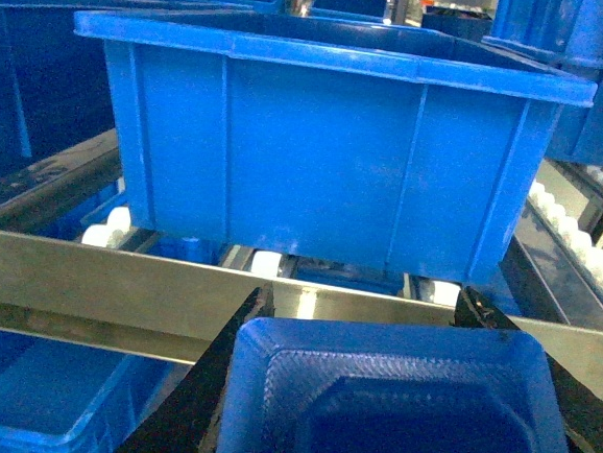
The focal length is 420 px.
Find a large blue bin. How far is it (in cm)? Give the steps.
Position in the image: (340, 149)
Endpoints: (111, 101), (535, 171)
Size in pixels = √((535 − 111)² + (171 − 101)²) = 430 px
Real size ≈ 29.9 cm
Depth = focal length × real size / size in pixels = 420 × 29.9 / 430 = 29.2 cm
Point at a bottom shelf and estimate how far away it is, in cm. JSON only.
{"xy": [89, 285], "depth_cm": 29.7}
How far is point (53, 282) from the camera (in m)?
0.301
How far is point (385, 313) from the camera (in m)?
0.288
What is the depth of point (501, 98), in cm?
26.9
